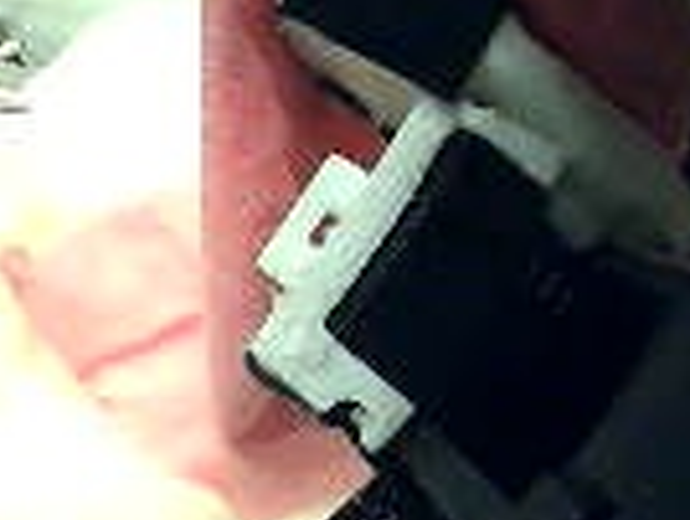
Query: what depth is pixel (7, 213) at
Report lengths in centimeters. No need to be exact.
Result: 33 cm
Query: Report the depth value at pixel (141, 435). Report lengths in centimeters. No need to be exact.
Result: 22 cm
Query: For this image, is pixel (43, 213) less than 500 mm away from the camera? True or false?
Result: True
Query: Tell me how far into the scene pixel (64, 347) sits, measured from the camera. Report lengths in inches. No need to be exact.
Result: 9 in
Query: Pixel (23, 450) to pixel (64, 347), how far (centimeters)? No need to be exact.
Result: 12 cm
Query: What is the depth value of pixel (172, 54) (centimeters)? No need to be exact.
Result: 45 cm
